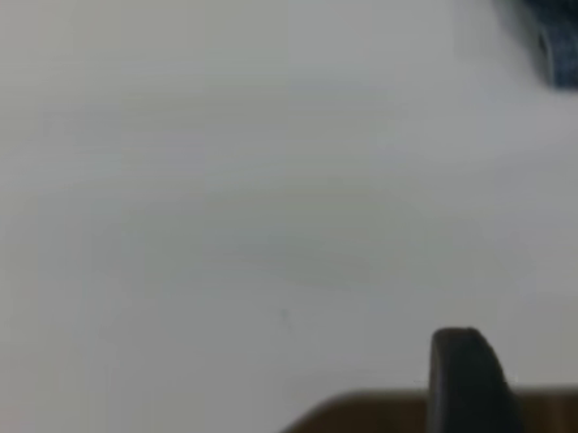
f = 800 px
How long would a straight line from the spot at (x=26, y=218) to the spot at (x=316, y=218) be, in mm?
154
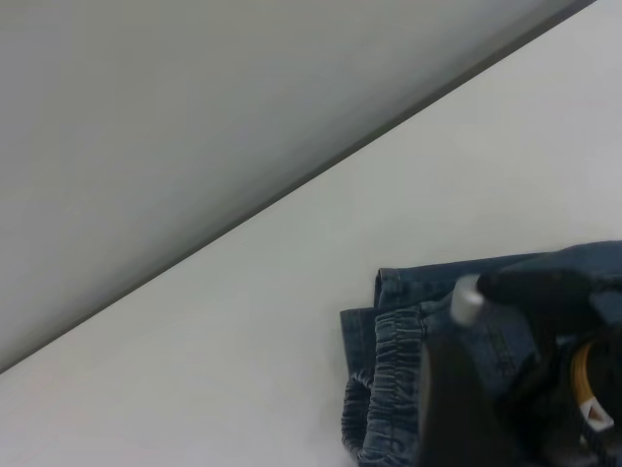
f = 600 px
How long would a straight line from the spot at (x=152, y=193) to the spot at (x=302, y=161) be, in mm?
173
